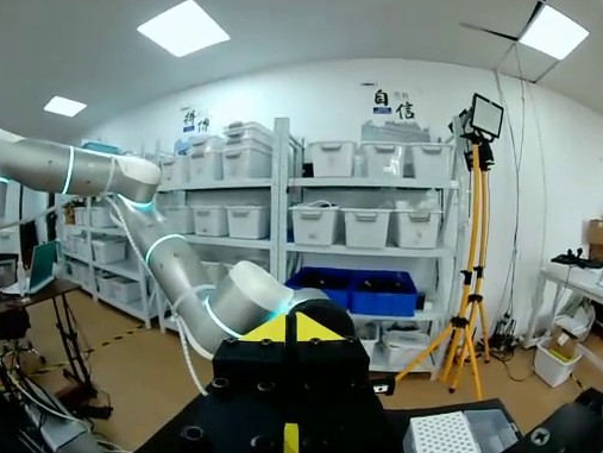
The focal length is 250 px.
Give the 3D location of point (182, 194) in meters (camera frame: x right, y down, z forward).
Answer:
(-1.195, -0.323, 2.316)

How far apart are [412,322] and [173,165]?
93.13 inches

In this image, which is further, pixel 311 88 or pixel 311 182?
pixel 311 88

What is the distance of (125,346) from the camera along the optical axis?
1584mm

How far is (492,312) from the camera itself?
1725mm

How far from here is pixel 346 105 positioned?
1.994 m

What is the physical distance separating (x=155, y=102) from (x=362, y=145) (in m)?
2.719

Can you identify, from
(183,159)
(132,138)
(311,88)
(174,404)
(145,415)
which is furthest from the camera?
(132,138)

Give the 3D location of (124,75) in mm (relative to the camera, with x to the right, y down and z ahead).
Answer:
(-1935, -1667, 1867)

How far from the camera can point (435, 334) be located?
1670mm

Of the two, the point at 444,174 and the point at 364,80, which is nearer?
the point at 444,174

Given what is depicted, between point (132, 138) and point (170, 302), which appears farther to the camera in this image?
point (132, 138)

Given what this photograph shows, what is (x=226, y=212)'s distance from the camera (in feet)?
6.101

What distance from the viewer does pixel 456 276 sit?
1.317m

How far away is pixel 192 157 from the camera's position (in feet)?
5.904

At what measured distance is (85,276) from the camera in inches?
95.77

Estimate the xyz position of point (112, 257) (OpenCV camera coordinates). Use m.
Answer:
(-2.220, 0.372, 2.329)

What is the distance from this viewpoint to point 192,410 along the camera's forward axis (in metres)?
0.372

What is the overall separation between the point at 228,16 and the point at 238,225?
164.7cm

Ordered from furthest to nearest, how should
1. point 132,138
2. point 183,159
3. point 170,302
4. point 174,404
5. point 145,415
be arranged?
point 132,138 → point 183,159 → point 174,404 → point 145,415 → point 170,302

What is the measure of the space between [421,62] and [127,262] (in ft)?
12.604

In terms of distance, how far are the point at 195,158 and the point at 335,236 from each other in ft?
3.986

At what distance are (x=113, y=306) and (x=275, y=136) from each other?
2715 mm
